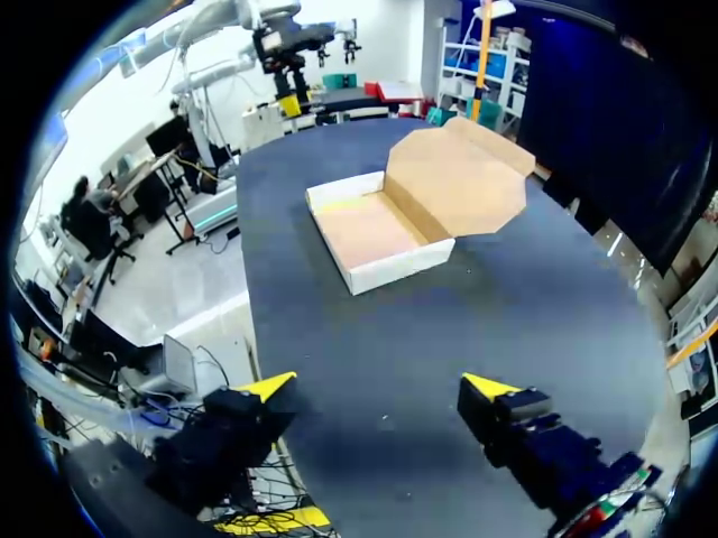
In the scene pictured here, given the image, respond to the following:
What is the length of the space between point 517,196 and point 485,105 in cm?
268.8

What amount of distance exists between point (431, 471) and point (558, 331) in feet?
0.804

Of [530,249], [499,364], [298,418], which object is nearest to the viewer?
[298,418]

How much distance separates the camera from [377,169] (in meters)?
0.472

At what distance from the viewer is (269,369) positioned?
22.9 centimetres

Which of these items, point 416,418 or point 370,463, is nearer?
point 370,463

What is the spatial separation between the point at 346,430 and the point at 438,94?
12.781ft

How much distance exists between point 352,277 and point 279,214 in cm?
22.5

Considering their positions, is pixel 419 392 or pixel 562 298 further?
pixel 562 298

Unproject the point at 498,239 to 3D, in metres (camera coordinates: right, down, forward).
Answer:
(0.206, -0.081, 0.349)

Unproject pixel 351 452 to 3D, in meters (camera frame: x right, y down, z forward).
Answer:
(-0.022, 0.156, 0.183)

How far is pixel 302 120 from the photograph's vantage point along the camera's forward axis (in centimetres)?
259.6

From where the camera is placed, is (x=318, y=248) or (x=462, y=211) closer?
(x=462, y=211)

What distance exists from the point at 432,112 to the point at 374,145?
8.483ft

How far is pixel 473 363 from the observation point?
0.766 feet

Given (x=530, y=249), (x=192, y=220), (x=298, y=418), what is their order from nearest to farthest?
(x=298, y=418) < (x=530, y=249) < (x=192, y=220)

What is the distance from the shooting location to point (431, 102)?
2.673 m

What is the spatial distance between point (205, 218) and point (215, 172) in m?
0.361

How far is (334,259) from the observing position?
0.306 m

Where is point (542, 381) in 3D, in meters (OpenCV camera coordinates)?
(0.201, 0.113, 0.214)

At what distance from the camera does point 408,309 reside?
0.273m

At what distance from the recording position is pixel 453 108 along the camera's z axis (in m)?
2.531

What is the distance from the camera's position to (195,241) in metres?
1.472
